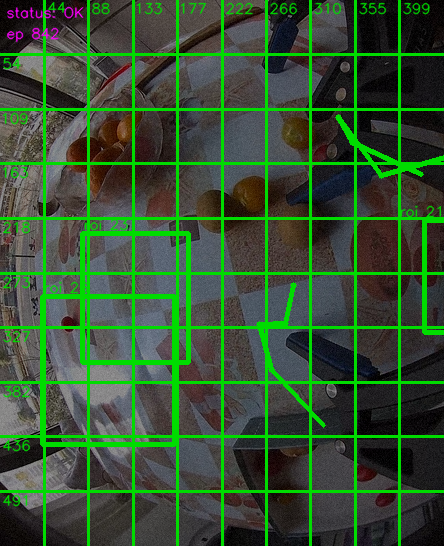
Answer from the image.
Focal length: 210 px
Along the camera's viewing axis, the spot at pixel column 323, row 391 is 11.2 cm out.
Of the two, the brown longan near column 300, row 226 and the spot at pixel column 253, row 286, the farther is the spot at pixel column 253, row 286.
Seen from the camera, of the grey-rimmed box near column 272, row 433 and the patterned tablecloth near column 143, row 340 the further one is the patterned tablecloth.
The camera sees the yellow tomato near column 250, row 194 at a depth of 11.2 cm.
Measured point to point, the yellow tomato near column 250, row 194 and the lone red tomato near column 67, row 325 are 26.6 cm apart.
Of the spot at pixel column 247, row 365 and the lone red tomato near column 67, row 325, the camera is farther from the lone red tomato near column 67, row 325.
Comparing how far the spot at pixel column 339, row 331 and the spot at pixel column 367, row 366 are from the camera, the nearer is the spot at pixel column 367, row 366.
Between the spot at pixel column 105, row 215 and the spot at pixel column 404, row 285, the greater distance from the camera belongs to the spot at pixel column 105, row 215.
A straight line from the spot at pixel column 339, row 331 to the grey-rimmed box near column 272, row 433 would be 7.8 cm long.
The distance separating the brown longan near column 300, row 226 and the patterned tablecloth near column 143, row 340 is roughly 15.4 cm.
